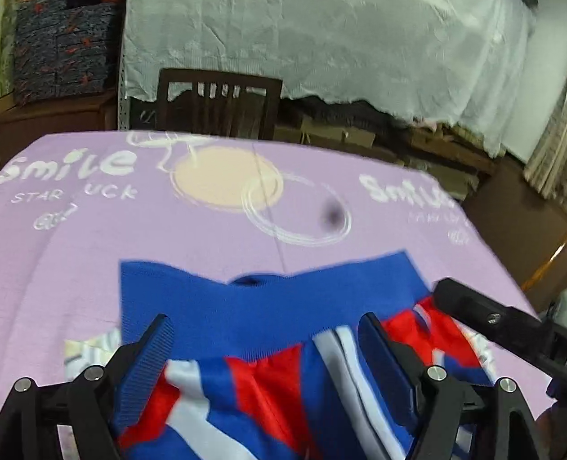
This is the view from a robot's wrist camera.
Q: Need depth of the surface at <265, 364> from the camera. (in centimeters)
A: About 14.5 cm.
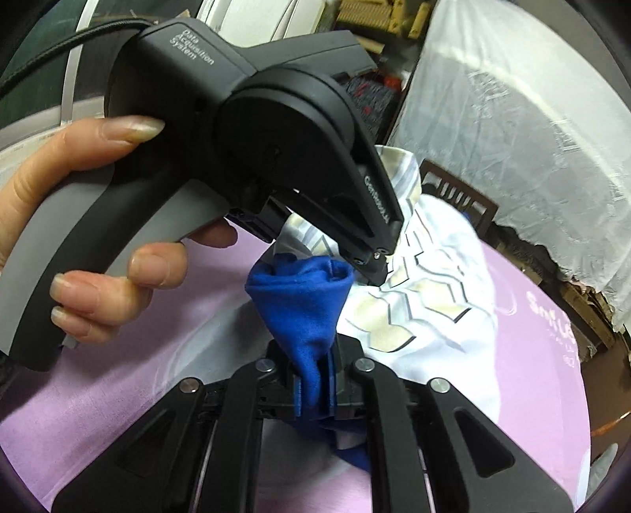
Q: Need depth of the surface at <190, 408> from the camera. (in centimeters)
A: About 5.3 cm.
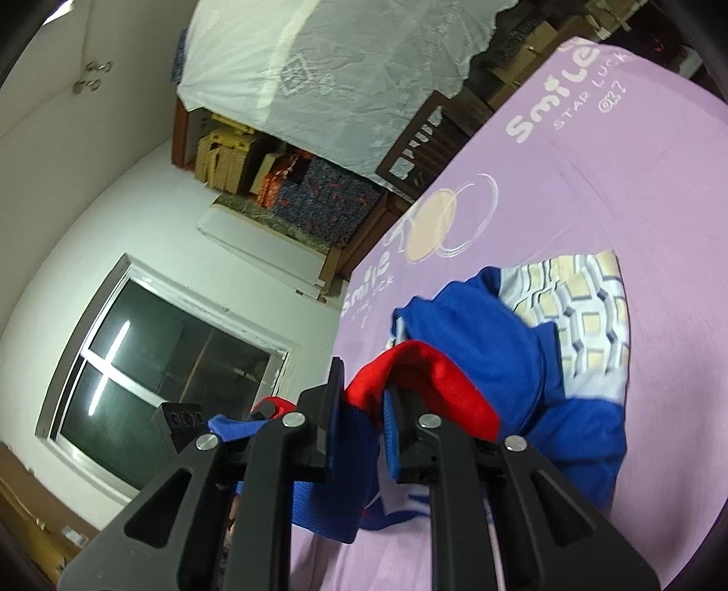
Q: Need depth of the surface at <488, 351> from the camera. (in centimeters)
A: About 21.8 cm.
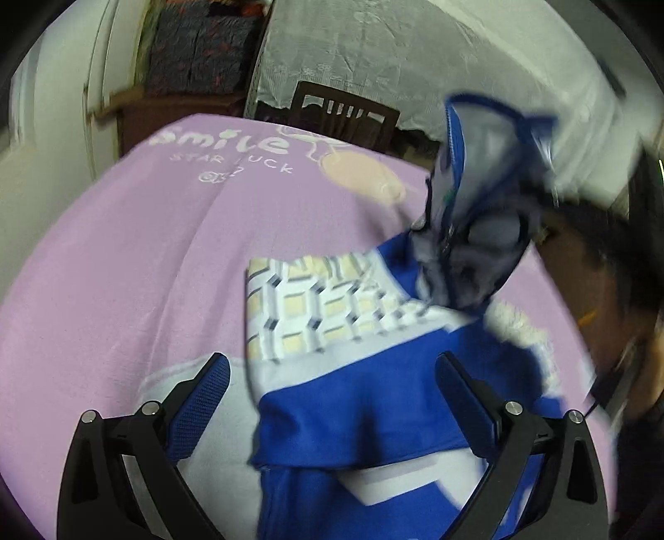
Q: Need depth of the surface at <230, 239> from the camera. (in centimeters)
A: About 21.9 cm.
